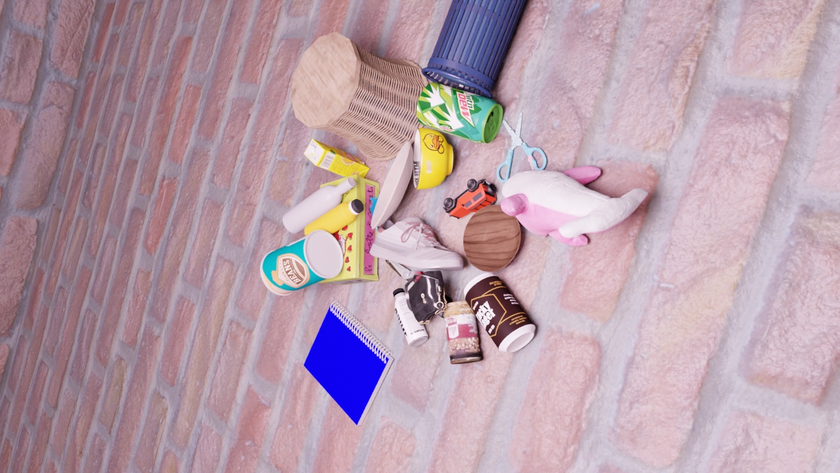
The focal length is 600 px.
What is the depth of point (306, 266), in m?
1.180
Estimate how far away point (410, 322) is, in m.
1.147
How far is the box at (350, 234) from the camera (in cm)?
128.4
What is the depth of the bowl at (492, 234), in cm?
106.9
